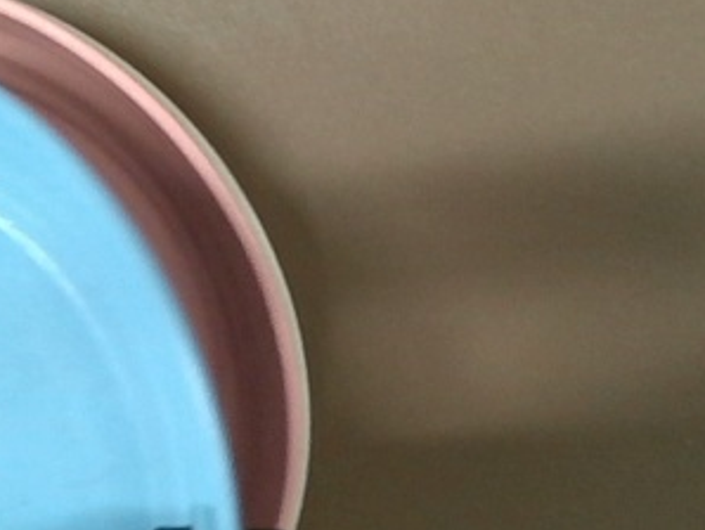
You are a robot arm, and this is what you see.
**Question:** Is point (x=105, y=315) farther from the camera than point (x=379, y=192), or is it the other way around?
**Answer:** point (x=379, y=192)

**Question:** Please report the distance between the lens and the pink plate at (x=207, y=181). Report lengths in cm.
**Answer:** 16.1

**Question:** Pick the farther one: point (x=166, y=370) or point (x=677, y=55).
**Answer:** point (x=677, y=55)

**Question:** Now find how far point (x=17, y=143) is from point (x=696, y=306). Report lengths in cm.
**Answer:** 15.4

**Question:** Work out how far point (x=696, y=306) is from the camera's viewpoint. Report lengths in cm.
**Answer:** 21.7

